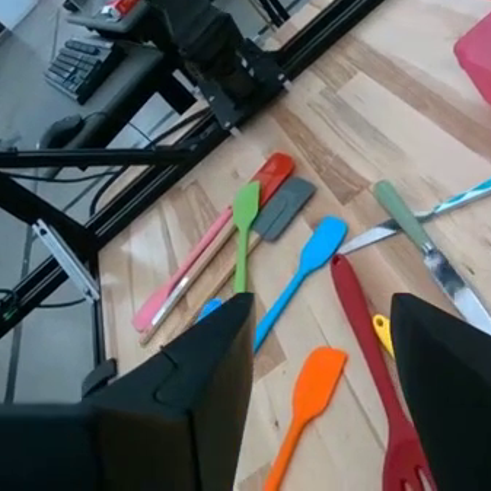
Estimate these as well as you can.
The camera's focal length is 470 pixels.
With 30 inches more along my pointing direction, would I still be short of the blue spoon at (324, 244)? No
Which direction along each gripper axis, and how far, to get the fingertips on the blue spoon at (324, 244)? 1.4 inches right, 5.2 inches down, 14.3 inches forward
